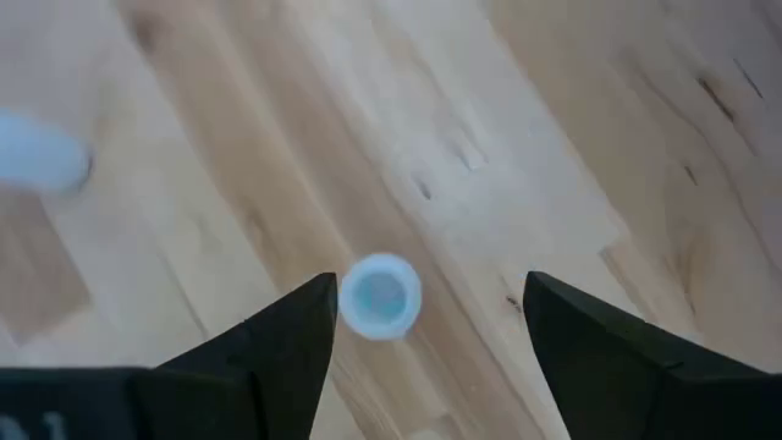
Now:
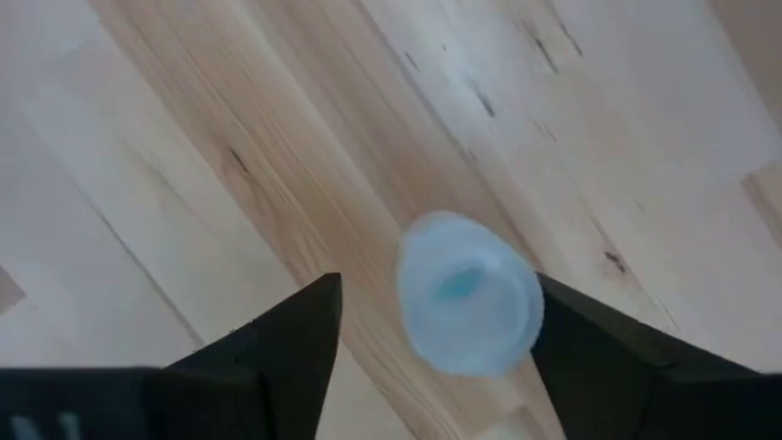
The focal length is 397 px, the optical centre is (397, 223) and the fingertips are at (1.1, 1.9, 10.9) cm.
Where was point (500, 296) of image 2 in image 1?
[397, 292]
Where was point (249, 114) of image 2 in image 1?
[268, 188]
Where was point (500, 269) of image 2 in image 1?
[400, 275]
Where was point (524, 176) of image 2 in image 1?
[451, 241]
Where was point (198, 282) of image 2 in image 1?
[219, 302]
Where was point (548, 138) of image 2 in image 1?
[467, 216]
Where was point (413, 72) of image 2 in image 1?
[377, 169]
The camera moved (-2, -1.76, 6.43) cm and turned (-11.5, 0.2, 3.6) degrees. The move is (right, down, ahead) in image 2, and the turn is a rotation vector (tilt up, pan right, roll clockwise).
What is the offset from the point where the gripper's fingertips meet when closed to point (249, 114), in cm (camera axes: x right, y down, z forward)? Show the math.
Match in image 1: (268, 188)
Lens distortion: small
Without the rotation = (268, 188) rotated by (11.5, -0.2, -3.6) degrees = (257, 114)
Shift in x = 257 − 249 = 8 px, too small to triangulate
Depth ≈ 14.1 cm
Right of the camera = (x − centre x) × depth / focal length = (249 − 397) × 14.1 / 397 = -5.3 cm
Down from the camera = (y − centre y) × depth / focal length = (114 − 223) × 14.1 / 397 = -3.9 cm
From the fingertips = (right, down, depth) − fingertips = (-5.3, -3.9, 14.1) − (1.1, 1.9, 10.9) = (-6.4, -5.8, 3.2) cm
Between the fingers? no
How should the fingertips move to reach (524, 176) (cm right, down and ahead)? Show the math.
Match in image 1: (451, 241)
Lens distortion: small
Without the rotation = (451, 241) rotated by (11.5, -0.2, -3.6) degrees = (449, 157)
Shift in x = 449 − 524 = -75 px
Pixels from centre = 449 − 397 = 52 px
Depth = (focal length × move right − pixels from centre × move ahead) / shift = (397 × (-2) − 52 × 6.43) / (-75) = (-794 − 334.36) / (-75) = -1128.36 / (-75) = 15.0 cm
Right of the camera = (x − centre x) × depth / focal length = (524 − 397) × 15.0 / 397 = 4.8 cm
Down from the camera = (y − centre y) × depth / focal length = (176 − 223) × 15.0 / 397 = -1.8 cm
From the fingertips = (right, down, depth) − fingertips = (4.8, -1.8, 15.0) − (1.1, 1.9, 10.9) = (3.7, -3.7, 4.1) cm
Between the fingers? no
